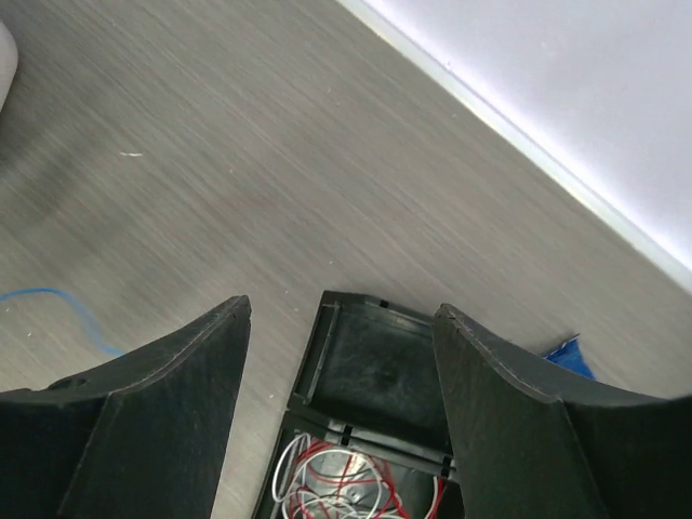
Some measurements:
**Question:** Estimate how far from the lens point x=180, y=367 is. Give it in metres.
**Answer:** 0.088

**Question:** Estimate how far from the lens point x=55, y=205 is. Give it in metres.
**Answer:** 0.452

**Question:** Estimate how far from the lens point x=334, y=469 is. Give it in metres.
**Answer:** 0.414

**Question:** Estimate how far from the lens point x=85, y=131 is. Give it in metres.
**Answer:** 0.474

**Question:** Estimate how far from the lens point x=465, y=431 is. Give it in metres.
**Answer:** 0.110

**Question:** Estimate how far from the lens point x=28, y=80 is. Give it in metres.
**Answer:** 0.481

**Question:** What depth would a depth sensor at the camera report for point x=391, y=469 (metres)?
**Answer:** 0.416

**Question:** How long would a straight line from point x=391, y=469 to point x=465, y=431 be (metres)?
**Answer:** 0.348

